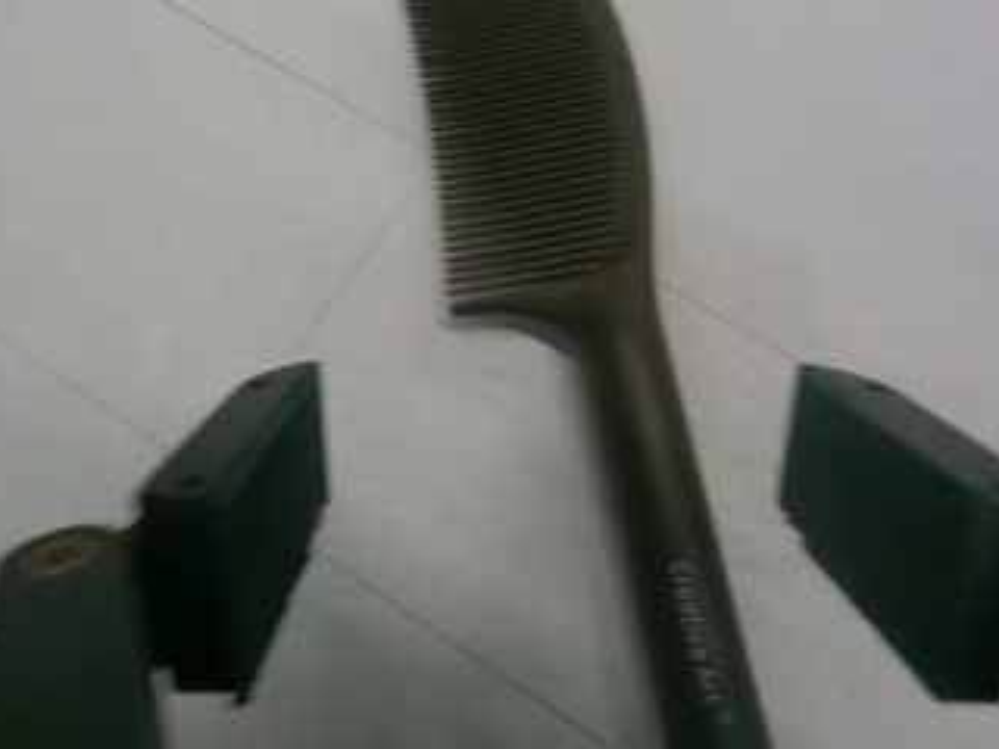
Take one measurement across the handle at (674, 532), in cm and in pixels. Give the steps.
Real size ≈ 1.7 cm
Edges: (626, 545), (711, 523)
Size in the image = √((711 - 626)² + (545 - 523)²) = 88 px
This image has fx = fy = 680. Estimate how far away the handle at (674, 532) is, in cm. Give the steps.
Depth = focal length × real size / size in the image = 680 × 1.7 / 88 = 13.1 cm
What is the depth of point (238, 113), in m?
0.169
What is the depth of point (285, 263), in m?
0.160
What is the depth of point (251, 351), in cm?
15.6
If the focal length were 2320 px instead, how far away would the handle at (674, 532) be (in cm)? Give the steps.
Depth = focal length × real size / size in the image = 2320 × 1.7 / 88 = 44.8 cm
